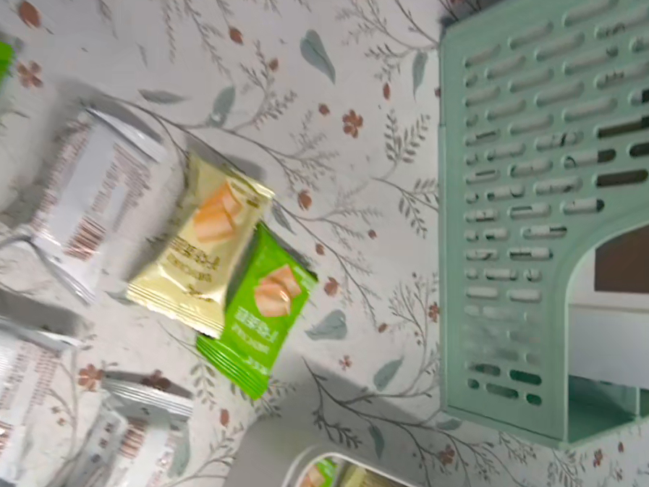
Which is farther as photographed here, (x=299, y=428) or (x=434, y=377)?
(x=434, y=377)

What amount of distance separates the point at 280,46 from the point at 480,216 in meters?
0.171

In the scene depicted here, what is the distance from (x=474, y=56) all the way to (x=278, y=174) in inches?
6.28

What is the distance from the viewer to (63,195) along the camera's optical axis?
0.672 feet

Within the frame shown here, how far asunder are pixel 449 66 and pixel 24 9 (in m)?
0.277

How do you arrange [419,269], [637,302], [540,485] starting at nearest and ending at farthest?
[637,302], [419,269], [540,485]

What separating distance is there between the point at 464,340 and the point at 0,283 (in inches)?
11.94

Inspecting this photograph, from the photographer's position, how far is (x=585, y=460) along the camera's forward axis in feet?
1.641

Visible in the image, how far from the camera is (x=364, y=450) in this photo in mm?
339

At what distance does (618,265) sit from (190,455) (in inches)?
9.96

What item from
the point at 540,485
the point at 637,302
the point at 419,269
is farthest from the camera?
the point at 540,485

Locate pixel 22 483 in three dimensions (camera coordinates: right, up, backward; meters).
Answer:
(-0.148, -0.110, -0.206)

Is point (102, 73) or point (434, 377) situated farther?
point (434, 377)

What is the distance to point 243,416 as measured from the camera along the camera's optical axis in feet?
0.930

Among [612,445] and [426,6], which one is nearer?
[426,6]

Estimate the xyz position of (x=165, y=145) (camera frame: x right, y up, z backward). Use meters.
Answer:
(-0.088, 0.050, -0.259)

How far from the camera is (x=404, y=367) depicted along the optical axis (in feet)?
1.191

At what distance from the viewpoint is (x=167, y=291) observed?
241mm

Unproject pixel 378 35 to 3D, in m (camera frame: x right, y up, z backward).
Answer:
(0.031, 0.128, -0.354)

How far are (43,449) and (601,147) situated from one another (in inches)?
13.00

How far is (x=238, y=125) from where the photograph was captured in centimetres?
28.7

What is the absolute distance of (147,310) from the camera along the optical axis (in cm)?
24.9

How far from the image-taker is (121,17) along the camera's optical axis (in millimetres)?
248
